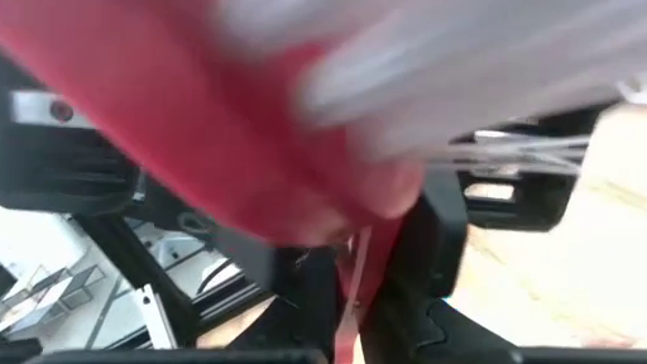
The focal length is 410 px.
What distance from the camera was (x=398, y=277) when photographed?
0.281ft

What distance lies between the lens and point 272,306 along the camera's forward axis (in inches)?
2.76

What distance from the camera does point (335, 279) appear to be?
8.6 cm

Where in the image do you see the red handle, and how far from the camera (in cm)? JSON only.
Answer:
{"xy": [346, 296], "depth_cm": 9.1}

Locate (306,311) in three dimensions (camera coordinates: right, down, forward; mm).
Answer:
(-3, 22, 69)

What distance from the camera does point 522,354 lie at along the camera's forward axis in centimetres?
3.6

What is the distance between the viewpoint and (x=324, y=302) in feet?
0.239

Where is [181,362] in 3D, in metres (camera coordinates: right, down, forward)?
(-0.012, 0.015, 0.034)

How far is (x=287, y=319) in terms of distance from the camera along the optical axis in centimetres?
6.6

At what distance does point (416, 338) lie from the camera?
2.44 inches

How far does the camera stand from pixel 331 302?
74 mm
